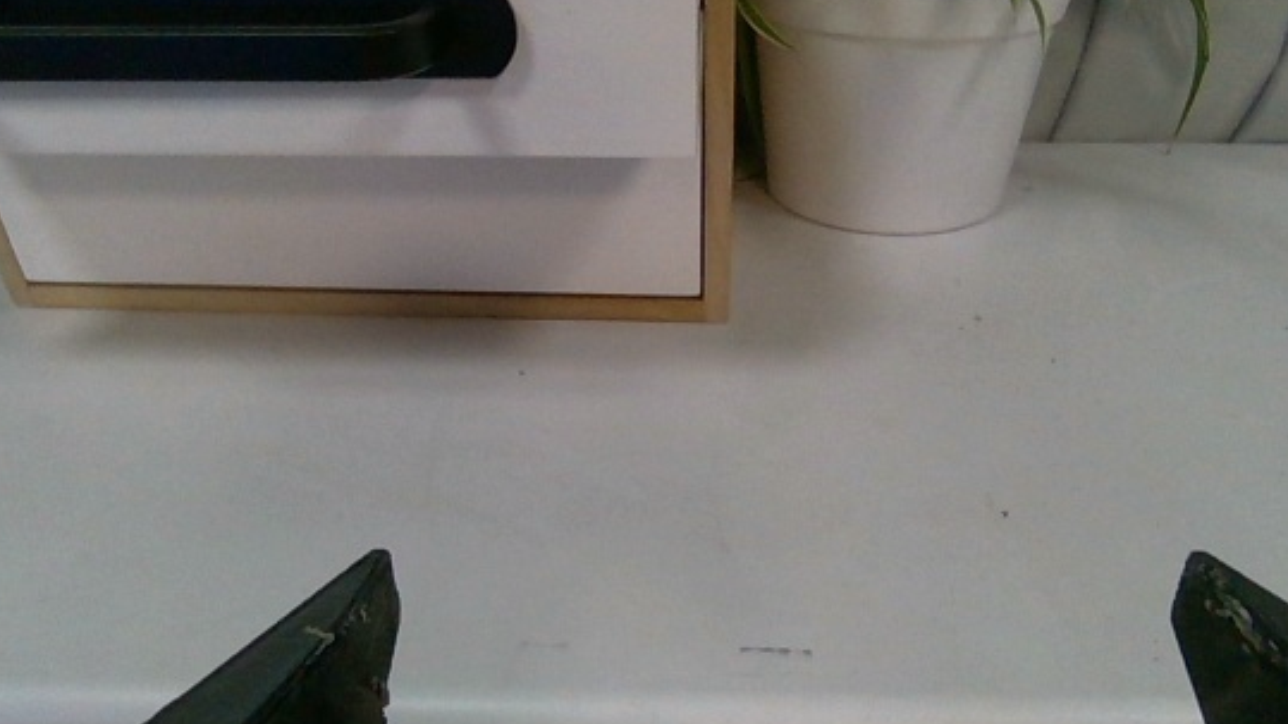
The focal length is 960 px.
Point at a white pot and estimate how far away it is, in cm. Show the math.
Position in the image: (897, 96)
Edges: (763, 102), (1023, 118)
Size in the image = sqrt((1023 - 763)^2 + (118 - 102)^2) = 260 px
Real size: about 14.0 cm
Distance from the camera = focal length * real size / size in the image = 960 * 14.0 / 260 = 51.7 cm
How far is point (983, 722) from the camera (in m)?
0.260
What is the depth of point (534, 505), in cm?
33.8
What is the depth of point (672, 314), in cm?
44.4
